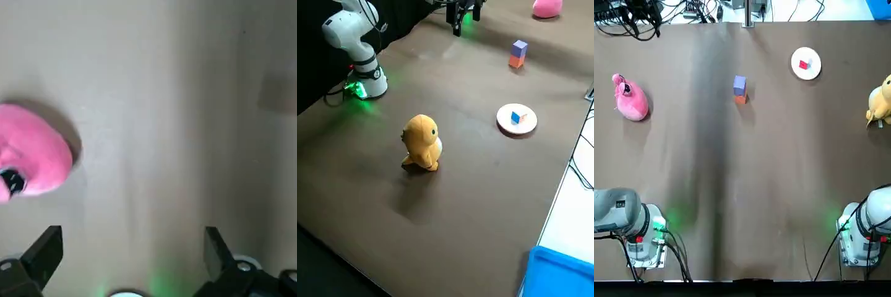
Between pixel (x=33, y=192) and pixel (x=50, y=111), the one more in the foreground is pixel (x=33, y=192).
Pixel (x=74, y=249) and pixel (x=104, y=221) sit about 12.2 centimetres from each other.
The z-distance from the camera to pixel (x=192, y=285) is 65.4 centimetres.
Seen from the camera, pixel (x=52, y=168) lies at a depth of 44.6 centimetres.
